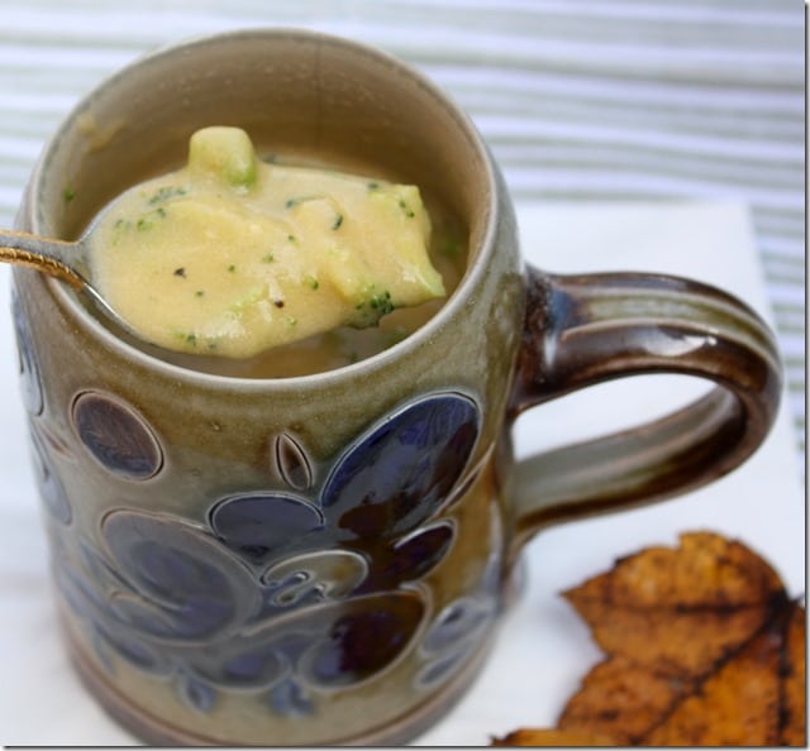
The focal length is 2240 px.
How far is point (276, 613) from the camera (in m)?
0.417
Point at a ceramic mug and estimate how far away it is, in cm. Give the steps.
Position in the image: (342, 460)
Endpoints: (63, 612), (665, 277)
Size in the image = √((665 - 63)² + (612 - 277)²) = 689 px
Physical size ≈ 12.7 cm
Depth = focal length × physical size / size in the image = 2240 × 12.7 / 689 = 41.3 cm
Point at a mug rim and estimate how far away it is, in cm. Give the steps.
Position in the image: (322, 376)
Endpoints: (25, 209), (496, 216)
Size in the image = √((496 - 25)² + (216 - 209)²) = 471 px
Physical size ≈ 8.2 cm
Depth = focal length × physical size / size in the image = 2240 × 8.2 / 471 = 39.0 cm
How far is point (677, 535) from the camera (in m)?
0.505
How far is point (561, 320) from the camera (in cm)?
40.9
